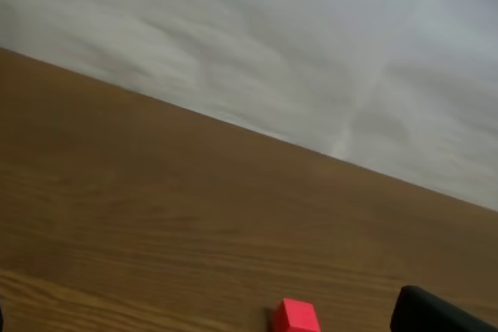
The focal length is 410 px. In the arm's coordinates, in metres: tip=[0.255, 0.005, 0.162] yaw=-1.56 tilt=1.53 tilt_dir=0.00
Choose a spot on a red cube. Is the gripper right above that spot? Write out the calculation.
Red cube: at (296, 322)
Where the gripper would land: below the image
Offset right in the image ≈ 0.128 m
Offset up in the image ≈ 0.145 m
Image right, in the arm's axes = (cos(yaw), sin(yaw)) = (cos(-1.56), sin(-1.56)) = (0.011, -1.000)
Image up, in the arm's axes = (-sin(yaw), cos(yaw)) = (1.000, 0.011)
Move = offset right × image right + offset up × image up = 0.128 × (0.011, -1.000) + 0.145 × (1.000, 0.011) = (0.146, -0.126) m
New position = tip + move = (0.255, 0.005) + (0.146, -0.126) = (0.401, -0.121) m
Distance to move = √(0.146² + (-0.126)²) = 0.193 m
Lined up (within 0.02 m)? 0.193 ≥ 0.02, so no
